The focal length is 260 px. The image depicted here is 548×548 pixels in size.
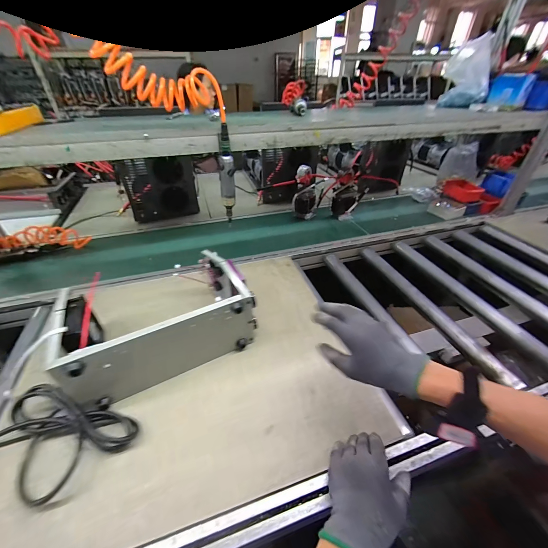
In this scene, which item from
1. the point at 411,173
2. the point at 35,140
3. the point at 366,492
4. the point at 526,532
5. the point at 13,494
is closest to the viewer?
the point at 366,492

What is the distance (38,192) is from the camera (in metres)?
1.414

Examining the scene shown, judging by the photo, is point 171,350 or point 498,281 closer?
point 171,350

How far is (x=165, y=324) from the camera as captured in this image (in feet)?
1.582

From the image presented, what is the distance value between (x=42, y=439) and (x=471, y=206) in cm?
159.3

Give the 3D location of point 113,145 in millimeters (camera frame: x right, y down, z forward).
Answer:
(-383, -308, 622)

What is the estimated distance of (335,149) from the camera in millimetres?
1605

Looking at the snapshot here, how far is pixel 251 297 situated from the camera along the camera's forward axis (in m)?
0.543

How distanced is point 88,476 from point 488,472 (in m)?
1.098

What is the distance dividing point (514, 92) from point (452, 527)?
1497 millimetres

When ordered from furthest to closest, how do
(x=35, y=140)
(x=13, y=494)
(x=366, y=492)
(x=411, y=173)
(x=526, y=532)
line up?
(x=411, y=173) > (x=526, y=532) > (x=35, y=140) > (x=13, y=494) > (x=366, y=492)

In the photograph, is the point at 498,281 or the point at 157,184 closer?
the point at 498,281

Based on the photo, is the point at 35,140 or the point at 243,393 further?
the point at 35,140

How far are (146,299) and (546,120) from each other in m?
1.506

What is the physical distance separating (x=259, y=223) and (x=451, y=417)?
0.967 meters

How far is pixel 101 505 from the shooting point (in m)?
0.396

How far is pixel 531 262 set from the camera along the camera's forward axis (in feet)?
3.844

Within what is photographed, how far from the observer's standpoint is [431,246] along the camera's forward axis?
1091mm

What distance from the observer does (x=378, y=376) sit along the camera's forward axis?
0.370 meters

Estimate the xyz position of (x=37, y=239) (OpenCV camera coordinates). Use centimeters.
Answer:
(-84.9, -12.2, 93.6)

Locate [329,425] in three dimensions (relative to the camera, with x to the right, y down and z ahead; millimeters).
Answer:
(103, 281, 483)

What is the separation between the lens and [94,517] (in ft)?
1.269

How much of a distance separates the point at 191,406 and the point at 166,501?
0.137m
